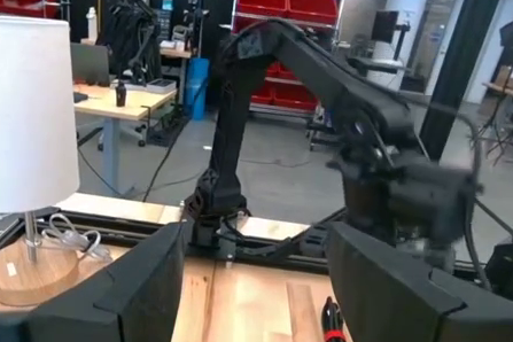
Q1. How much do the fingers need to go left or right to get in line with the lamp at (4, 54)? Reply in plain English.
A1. 267mm left.

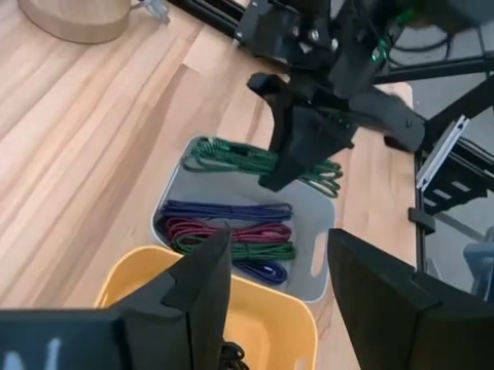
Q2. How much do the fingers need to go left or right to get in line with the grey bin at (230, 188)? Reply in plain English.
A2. 40mm left.

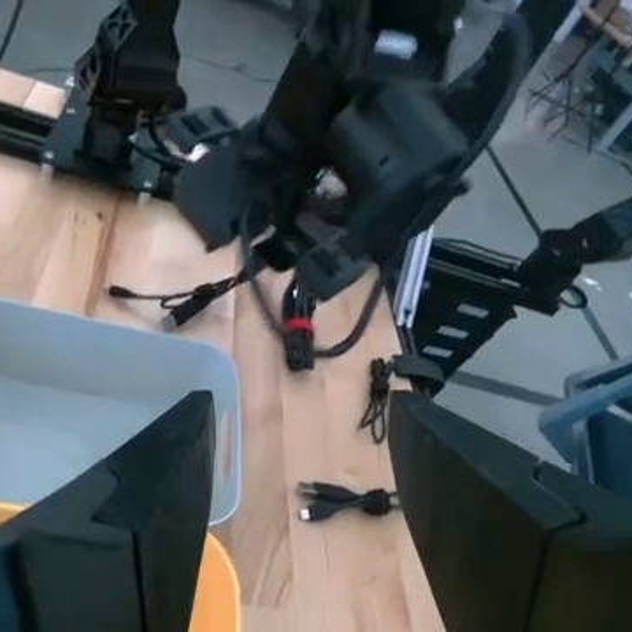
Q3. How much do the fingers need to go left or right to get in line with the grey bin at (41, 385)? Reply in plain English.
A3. 172mm left.

